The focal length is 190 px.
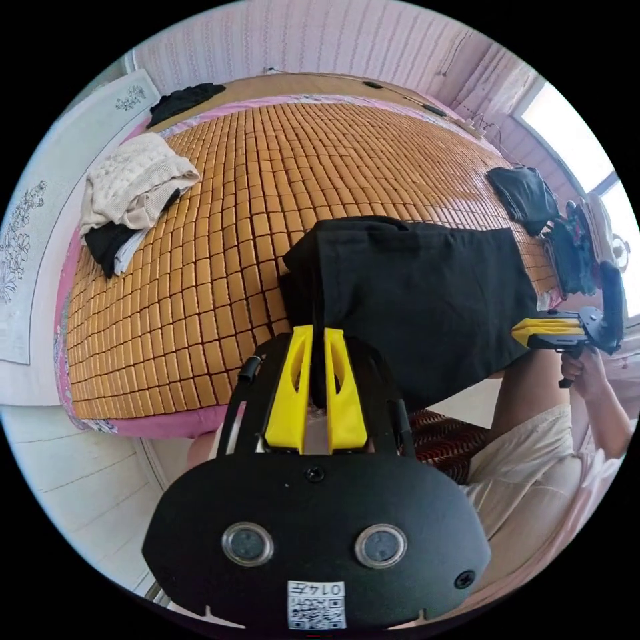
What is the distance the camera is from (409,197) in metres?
0.30

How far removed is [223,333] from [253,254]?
0.368 feet

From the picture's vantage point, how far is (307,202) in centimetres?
26.3

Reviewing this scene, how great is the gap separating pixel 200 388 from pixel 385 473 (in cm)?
24.2

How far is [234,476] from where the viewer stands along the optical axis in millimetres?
43

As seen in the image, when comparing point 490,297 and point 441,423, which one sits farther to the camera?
point 441,423

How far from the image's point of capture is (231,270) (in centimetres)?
23.3

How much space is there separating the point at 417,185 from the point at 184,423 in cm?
61.8

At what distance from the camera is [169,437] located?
0.20 meters

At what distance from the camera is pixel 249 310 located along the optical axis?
228mm

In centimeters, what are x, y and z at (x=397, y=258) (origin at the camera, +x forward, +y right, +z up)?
(21.7, 9.5, 8.6)

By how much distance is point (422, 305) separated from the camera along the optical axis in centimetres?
21.8

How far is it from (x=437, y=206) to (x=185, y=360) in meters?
0.53

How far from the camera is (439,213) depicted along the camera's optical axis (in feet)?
1.00

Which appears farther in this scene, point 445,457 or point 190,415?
point 445,457

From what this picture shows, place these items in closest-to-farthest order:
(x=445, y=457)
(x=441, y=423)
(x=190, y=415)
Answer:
(x=190, y=415) → (x=445, y=457) → (x=441, y=423)

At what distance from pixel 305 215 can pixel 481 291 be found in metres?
0.30

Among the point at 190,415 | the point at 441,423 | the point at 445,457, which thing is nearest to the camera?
the point at 190,415

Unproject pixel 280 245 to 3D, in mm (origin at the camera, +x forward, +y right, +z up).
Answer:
(240, -58, 111)

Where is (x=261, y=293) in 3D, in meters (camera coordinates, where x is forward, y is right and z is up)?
(0.229, -0.078, 0.042)

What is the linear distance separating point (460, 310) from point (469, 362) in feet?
0.26

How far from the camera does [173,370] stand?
0.678 ft
